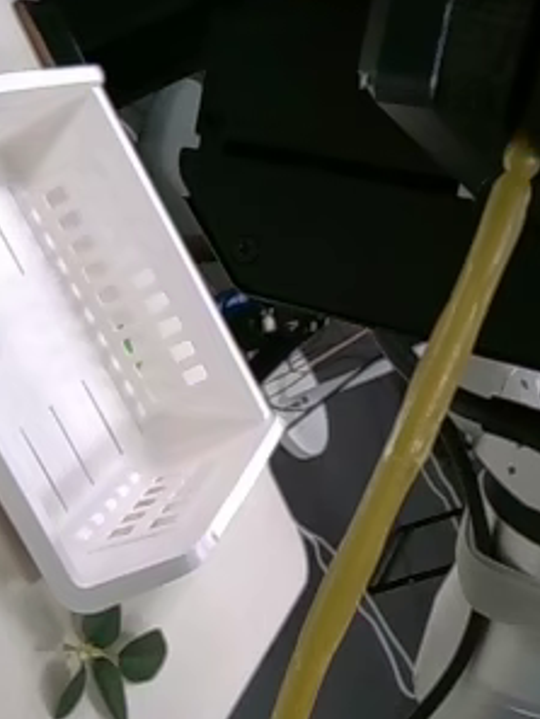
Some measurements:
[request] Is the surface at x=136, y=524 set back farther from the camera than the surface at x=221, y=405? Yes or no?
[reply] no
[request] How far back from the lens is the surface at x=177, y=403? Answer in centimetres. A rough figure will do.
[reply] around 87 cm
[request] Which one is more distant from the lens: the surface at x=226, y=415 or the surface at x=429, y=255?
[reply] the surface at x=226, y=415
